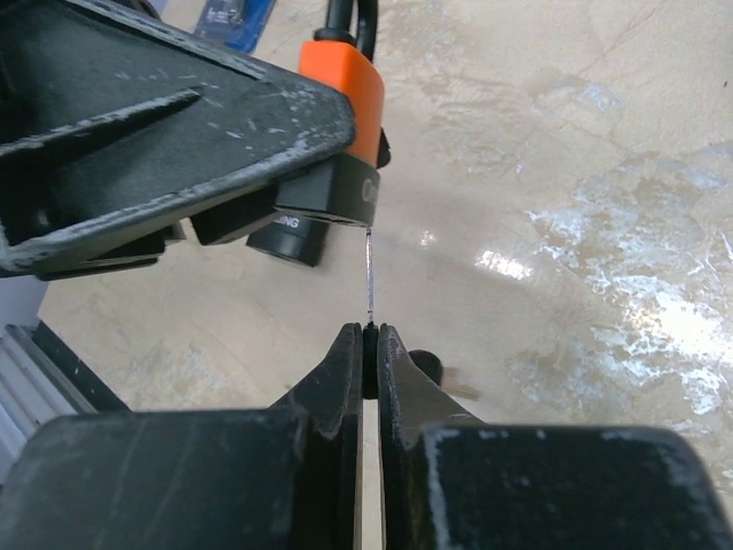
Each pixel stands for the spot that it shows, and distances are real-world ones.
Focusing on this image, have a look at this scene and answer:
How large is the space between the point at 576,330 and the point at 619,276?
0.115ft

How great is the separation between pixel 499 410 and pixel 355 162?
18.6 centimetres

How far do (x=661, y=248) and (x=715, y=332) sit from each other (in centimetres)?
4.7

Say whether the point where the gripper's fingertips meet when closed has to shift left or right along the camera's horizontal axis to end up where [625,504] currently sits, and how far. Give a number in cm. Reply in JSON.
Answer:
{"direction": "right", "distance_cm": 1.8}

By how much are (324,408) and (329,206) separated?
0.158 feet

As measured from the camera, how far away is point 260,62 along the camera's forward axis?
0.323 ft

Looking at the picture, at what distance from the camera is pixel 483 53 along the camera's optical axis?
0.29 metres

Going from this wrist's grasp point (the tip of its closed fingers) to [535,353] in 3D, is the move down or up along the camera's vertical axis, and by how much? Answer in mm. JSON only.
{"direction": "down", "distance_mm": 21}

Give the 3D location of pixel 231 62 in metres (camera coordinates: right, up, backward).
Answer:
(-0.032, 0.048, -0.098)

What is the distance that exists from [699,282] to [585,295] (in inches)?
1.99

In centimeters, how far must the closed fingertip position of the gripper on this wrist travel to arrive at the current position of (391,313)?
14.3

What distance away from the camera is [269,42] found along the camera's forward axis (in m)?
0.40

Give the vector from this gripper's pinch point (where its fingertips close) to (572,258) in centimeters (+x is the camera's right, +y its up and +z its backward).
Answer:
(10.8, 3.1, -9.5)

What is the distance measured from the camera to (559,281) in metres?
0.25

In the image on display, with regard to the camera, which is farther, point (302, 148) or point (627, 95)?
point (627, 95)

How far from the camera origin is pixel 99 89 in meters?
0.10

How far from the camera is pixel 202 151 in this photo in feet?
0.33

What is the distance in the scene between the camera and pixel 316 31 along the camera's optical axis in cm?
10.9

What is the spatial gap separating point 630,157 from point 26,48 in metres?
0.26

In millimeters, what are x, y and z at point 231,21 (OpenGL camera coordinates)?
(-136, 246, -421)

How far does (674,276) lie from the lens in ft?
0.72

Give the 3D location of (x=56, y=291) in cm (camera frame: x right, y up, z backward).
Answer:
(-35.7, -1.1, -49.9)

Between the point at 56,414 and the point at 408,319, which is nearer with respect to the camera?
the point at 408,319

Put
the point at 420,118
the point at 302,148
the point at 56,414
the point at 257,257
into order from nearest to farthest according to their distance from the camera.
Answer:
the point at 302,148 → the point at 420,118 → the point at 257,257 → the point at 56,414

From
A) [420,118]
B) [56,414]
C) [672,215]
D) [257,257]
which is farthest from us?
[56,414]

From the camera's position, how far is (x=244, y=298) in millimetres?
357

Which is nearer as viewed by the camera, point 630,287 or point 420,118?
point 630,287
